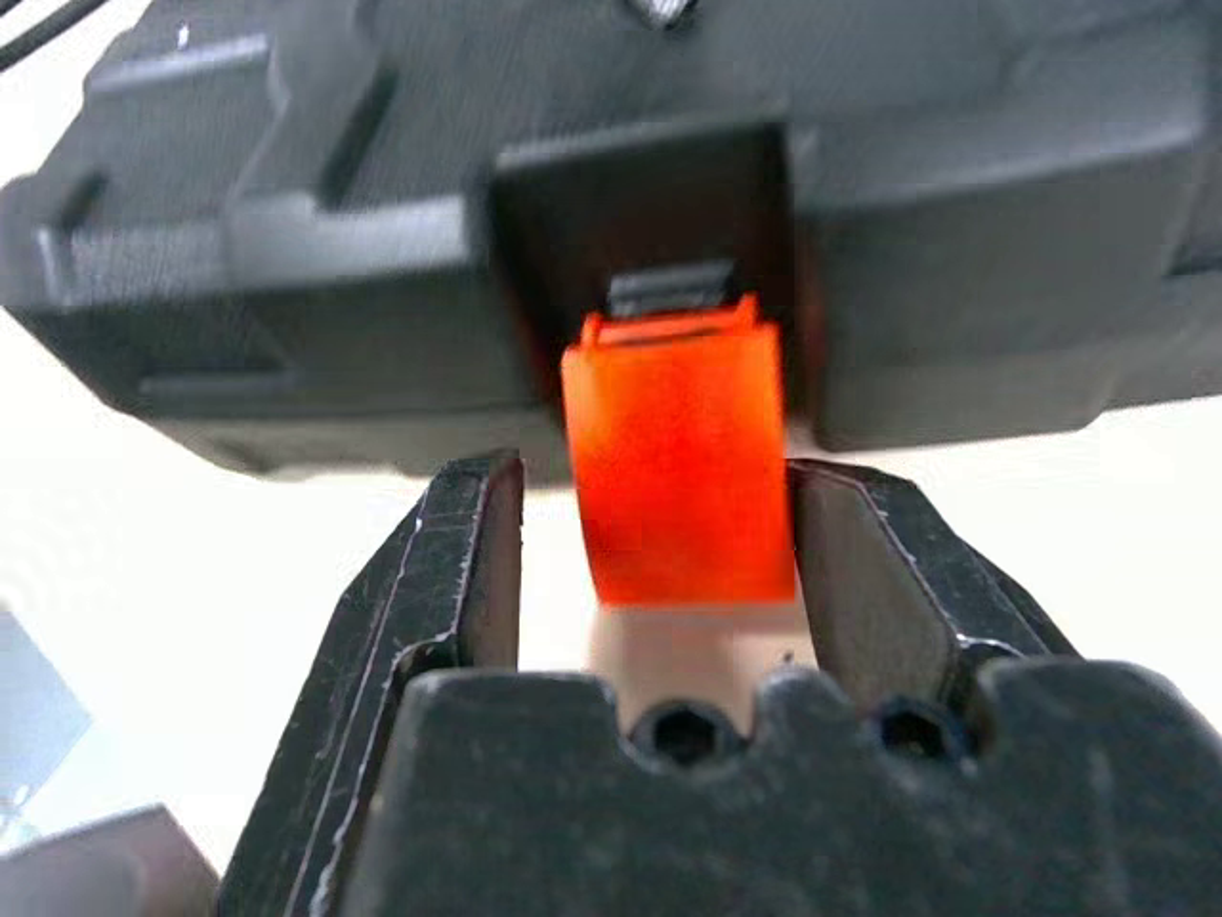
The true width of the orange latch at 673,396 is 28 millimetres.
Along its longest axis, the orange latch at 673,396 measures 40 millimetres.
